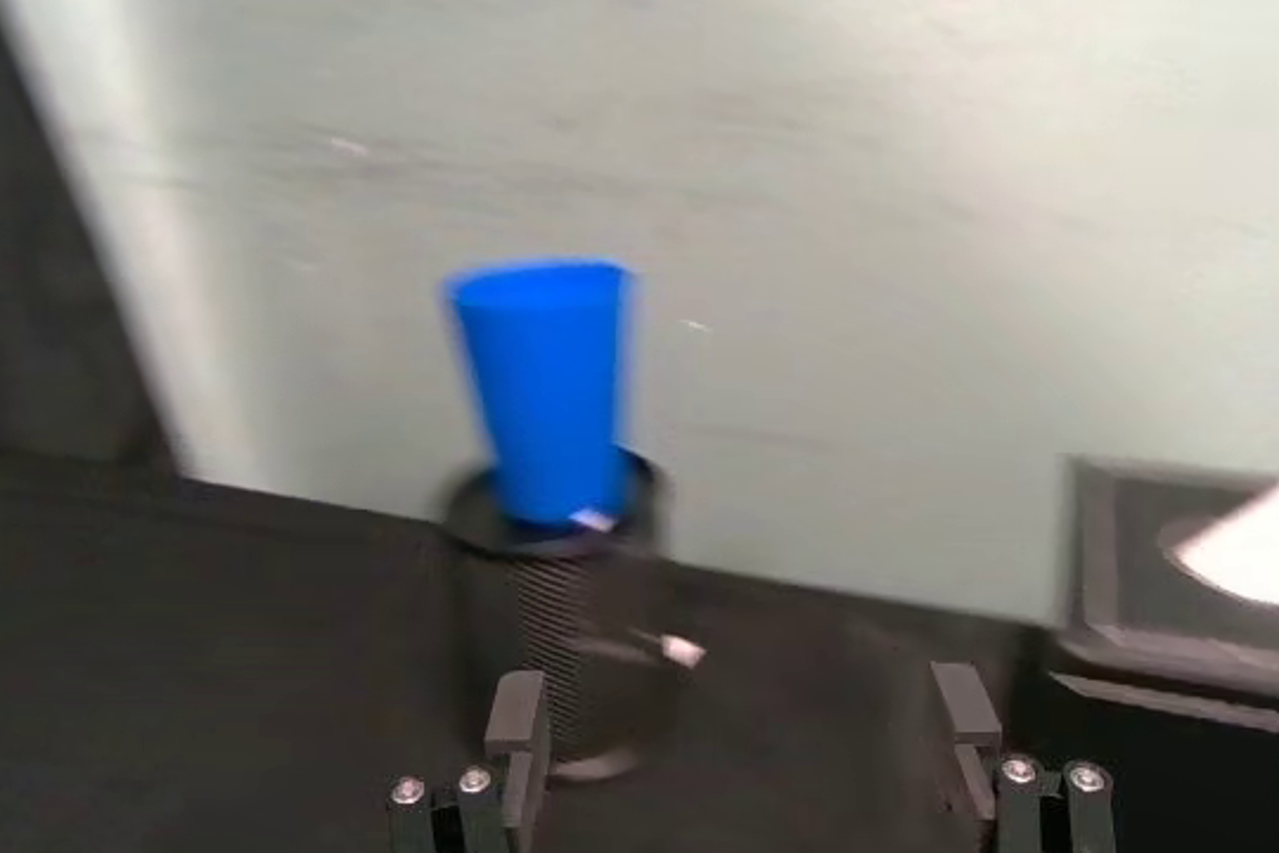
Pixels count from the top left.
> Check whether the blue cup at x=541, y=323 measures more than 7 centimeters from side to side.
no
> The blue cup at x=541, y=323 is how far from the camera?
29.0 centimeters
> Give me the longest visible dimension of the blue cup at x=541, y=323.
9.5 centimeters
